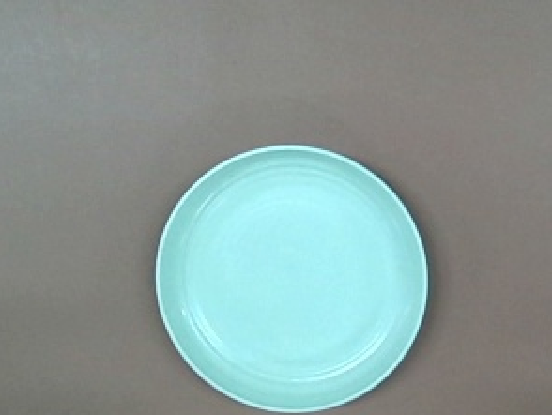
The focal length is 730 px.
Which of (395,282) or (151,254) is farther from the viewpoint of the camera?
(151,254)

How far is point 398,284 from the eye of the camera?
0.532 meters

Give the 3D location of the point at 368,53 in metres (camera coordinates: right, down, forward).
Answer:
(0.068, -0.111, 0.533)

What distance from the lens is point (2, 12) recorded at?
0.573m

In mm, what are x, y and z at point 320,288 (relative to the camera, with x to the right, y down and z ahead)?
(34, 61, 549)

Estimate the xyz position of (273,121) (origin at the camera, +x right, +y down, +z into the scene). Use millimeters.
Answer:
(-1, -63, 549)

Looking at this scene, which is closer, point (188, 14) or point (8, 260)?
point (188, 14)

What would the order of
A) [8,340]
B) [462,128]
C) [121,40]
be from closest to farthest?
[462,128] < [121,40] < [8,340]

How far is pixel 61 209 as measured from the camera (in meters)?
0.581

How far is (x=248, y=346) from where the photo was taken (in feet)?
1.839

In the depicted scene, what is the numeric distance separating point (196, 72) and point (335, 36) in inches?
4.13

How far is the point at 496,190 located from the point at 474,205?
0.065 feet

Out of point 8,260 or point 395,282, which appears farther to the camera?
point 8,260

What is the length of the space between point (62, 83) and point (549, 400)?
43.9 cm

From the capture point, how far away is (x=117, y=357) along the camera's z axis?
585mm

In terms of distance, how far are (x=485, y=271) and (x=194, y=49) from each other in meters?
0.270

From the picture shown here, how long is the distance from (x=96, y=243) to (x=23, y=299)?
7.6cm

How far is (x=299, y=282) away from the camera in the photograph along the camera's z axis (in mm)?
551

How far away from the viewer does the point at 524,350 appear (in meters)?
0.532

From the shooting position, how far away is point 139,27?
0.558 m

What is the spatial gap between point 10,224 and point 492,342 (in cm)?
38.1

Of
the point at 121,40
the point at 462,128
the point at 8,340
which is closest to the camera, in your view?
the point at 462,128

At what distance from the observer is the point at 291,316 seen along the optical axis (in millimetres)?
554
